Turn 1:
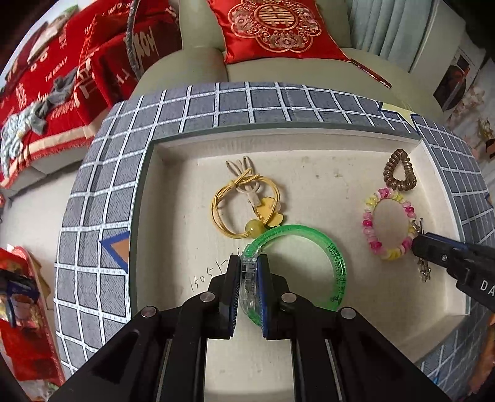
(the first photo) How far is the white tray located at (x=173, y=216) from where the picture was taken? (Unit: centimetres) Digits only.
14.5
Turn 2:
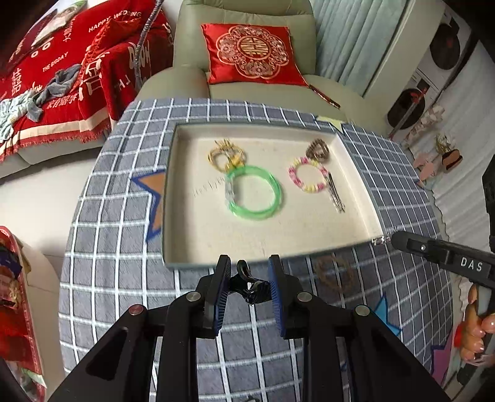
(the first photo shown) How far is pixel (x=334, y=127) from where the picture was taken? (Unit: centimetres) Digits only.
14.4
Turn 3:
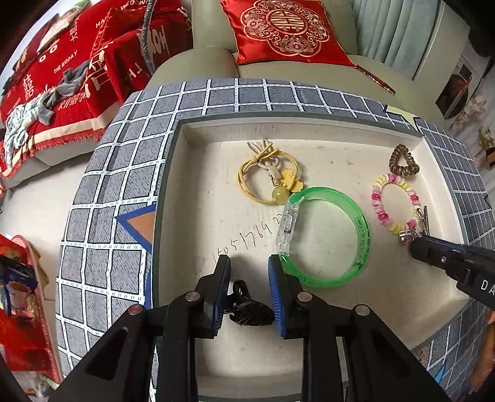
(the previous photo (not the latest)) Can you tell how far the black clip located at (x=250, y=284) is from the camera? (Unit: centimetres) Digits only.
12.6
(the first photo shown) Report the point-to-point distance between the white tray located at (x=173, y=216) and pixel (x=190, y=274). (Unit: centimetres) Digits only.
4.8
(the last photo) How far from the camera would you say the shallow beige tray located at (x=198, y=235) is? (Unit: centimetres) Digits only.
13.9
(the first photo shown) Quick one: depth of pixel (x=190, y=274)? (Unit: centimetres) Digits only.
12.8
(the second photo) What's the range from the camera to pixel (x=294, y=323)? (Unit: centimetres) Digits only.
6.8
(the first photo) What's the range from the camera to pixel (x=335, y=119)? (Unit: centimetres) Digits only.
19.2
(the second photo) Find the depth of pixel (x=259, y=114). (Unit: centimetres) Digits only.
35.6
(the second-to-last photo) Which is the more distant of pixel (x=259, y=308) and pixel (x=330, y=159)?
pixel (x=330, y=159)
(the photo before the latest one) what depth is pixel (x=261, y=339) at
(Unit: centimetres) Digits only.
17.4
